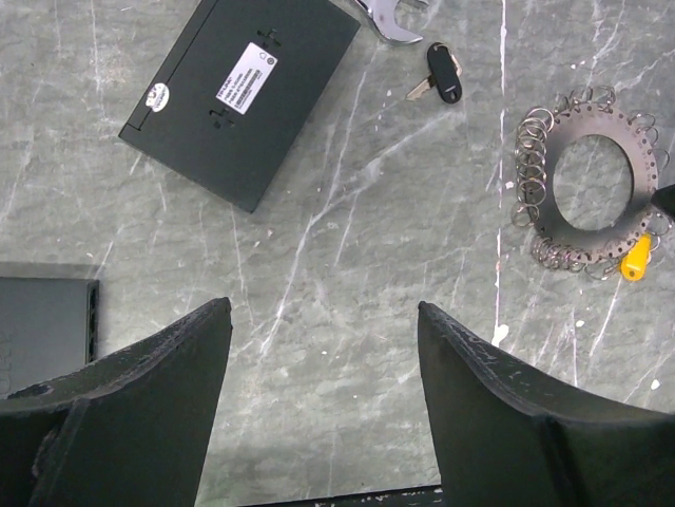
### If y coordinates were measured upward from the bottom edge of the photo, which of the spanner or the yellow-headed key at (633, 266) would have the smaller y?
the yellow-headed key

### A curtain drawn across the picture starting from the right side would cover which first, the spanner or the yellow-headed key at (633, 266)?
the yellow-headed key

### Would sliding the spanner a little leftward in the image bring it nearer to the yellow-headed key at (633, 266)?
no

